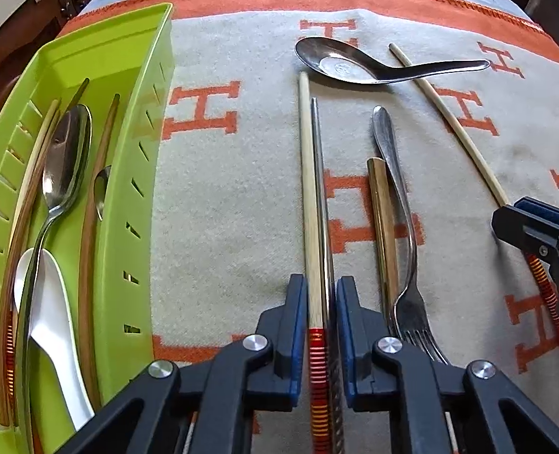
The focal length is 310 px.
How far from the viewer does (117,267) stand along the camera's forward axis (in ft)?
0.32

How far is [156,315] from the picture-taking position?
0.412 ft

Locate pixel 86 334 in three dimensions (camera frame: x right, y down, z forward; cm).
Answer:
(-9.1, 5.1, 11.6)

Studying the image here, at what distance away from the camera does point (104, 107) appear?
17.3 centimetres

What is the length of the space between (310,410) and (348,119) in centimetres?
15.2

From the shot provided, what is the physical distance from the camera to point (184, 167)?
0.505 ft

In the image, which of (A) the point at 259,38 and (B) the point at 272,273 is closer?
(B) the point at 272,273

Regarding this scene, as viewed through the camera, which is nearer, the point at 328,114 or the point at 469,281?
the point at 469,281

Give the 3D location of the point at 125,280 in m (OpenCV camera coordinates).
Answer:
(-0.059, 0.021, 0.105)

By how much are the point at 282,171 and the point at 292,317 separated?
81 mm

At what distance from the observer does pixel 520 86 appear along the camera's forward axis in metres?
0.19

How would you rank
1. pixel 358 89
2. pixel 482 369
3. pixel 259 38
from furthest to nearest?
pixel 259 38, pixel 358 89, pixel 482 369

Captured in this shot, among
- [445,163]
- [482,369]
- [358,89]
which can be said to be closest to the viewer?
[482,369]

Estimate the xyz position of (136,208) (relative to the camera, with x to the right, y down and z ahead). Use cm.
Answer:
(-6.3, -0.7, 12.3)

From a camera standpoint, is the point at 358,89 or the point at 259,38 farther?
the point at 259,38

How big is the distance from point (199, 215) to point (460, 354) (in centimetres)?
14.0

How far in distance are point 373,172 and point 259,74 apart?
10.1 cm

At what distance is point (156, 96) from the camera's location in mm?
149

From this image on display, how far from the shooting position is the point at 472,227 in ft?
0.45

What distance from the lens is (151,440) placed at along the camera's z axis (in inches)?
1.86

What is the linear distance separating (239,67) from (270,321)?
0.541 ft

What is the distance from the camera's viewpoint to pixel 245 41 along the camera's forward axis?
7.70 inches

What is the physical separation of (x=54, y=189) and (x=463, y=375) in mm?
194
